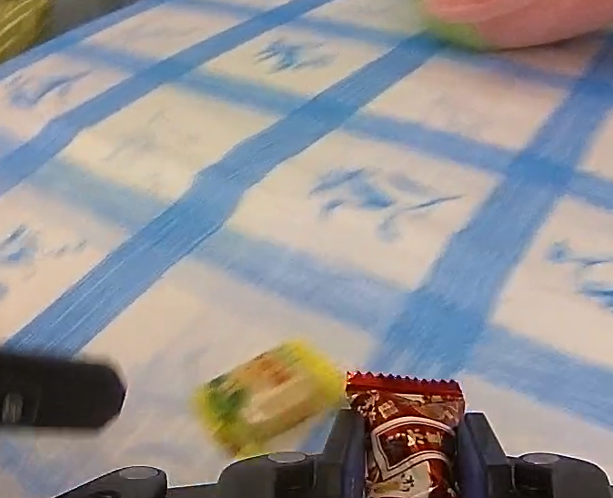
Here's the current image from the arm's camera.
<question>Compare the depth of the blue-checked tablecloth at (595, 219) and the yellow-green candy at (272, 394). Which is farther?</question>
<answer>The blue-checked tablecloth.</answer>
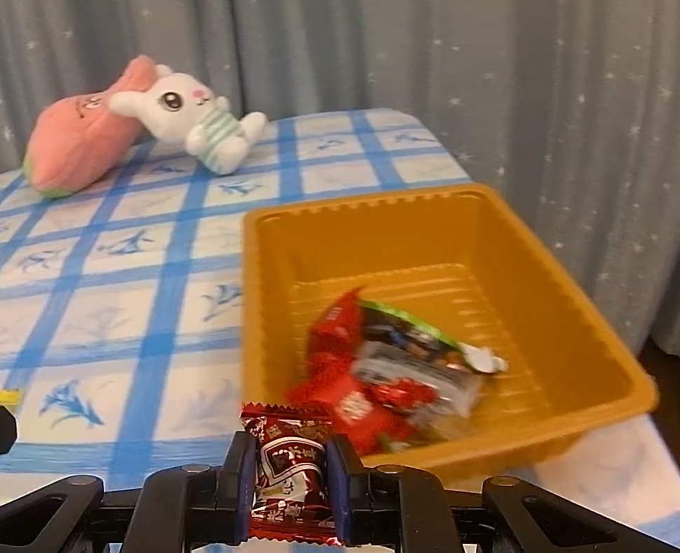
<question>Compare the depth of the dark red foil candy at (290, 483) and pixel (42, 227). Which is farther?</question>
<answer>Pixel (42, 227).</answer>
